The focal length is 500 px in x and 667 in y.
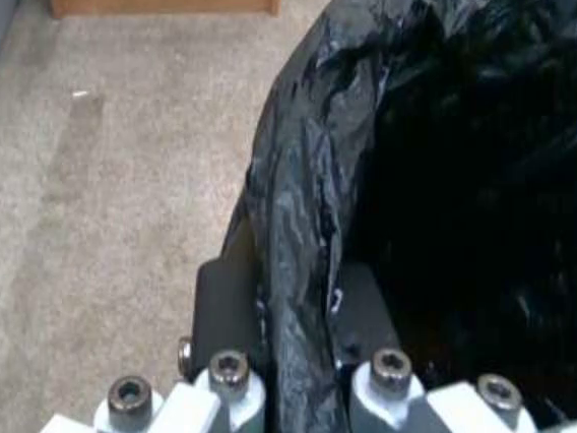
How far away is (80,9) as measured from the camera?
0.852 m

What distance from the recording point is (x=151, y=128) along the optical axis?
669 millimetres

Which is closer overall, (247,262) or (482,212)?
(247,262)

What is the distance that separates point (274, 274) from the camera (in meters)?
0.104

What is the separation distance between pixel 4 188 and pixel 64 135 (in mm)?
100

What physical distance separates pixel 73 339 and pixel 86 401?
5.9cm

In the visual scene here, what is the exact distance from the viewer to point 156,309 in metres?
0.491

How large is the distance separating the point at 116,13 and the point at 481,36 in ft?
2.695

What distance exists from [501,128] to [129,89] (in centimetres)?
63.6

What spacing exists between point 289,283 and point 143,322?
0.409 m

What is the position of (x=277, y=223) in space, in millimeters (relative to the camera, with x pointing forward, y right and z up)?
(108, -3, -1)

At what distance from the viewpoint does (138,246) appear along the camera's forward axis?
0.540m

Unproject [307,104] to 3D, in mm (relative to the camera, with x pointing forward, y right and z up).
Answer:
(123, 4, 20)

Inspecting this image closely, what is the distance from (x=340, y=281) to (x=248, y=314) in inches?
0.88

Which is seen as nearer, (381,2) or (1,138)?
(381,2)

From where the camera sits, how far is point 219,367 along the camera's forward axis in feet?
0.307

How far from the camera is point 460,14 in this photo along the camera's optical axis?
154mm

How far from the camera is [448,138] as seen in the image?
17.7 centimetres

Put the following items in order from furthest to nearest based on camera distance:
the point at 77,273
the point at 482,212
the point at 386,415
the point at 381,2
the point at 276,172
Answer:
1. the point at 77,273
2. the point at 482,212
3. the point at 381,2
4. the point at 276,172
5. the point at 386,415

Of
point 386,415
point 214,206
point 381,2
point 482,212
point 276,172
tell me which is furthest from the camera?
point 214,206

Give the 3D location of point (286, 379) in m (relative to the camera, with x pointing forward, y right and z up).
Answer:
(0.094, 0.000, -0.023)

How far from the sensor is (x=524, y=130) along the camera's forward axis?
0.181 meters

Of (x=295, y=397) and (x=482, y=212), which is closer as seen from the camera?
(x=295, y=397)
